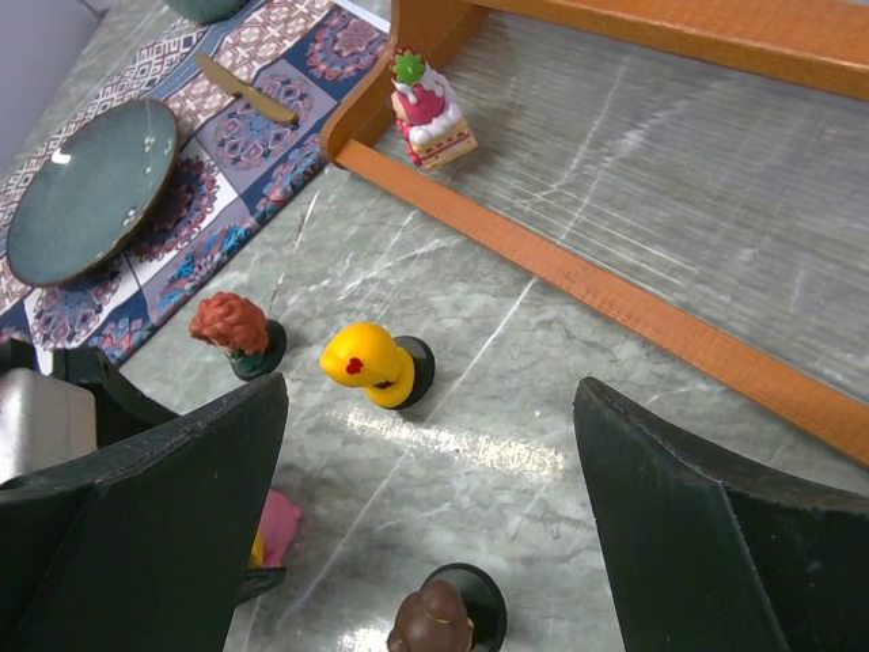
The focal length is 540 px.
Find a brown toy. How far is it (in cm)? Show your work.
Pixel: (231, 322)
Edges: (202, 300), (276, 366)
Apparent size = √((276 - 202)² + (366 - 300)²) = 99 px
Physical size ≈ 6.4 cm
Distance from the camera = focal length · physical size / apparent size = 540 · 6.4 / 99 = 34.9 cm
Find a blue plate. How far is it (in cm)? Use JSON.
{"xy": [91, 193], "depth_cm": 53.2}
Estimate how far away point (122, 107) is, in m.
0.543
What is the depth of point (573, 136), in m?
0.348
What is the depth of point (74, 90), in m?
0.672
